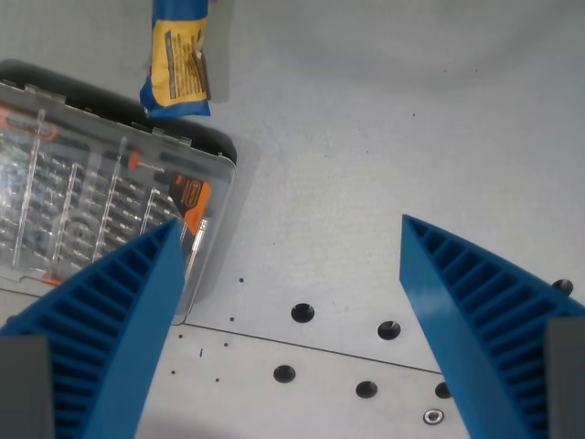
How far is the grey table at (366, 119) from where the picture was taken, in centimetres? Approximately 36.5 cm.
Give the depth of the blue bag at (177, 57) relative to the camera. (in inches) Approximately 12.5 in.
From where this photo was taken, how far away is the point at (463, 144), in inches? Approximately 14.7 in.
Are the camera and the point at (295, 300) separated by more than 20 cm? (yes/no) Yes.
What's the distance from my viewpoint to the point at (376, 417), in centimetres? Approximately 47.5 cm.
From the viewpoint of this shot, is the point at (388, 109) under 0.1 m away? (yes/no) No.
